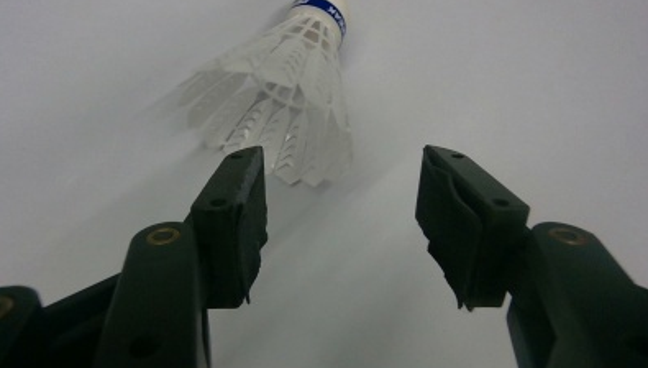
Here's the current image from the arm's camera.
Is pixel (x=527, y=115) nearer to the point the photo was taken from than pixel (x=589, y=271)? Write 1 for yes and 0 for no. 0
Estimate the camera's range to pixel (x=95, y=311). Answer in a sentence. Pixel (x=95, y=311) sits about 6 centimeters away.
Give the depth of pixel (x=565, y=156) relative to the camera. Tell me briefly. Looks like 18 centimeters.
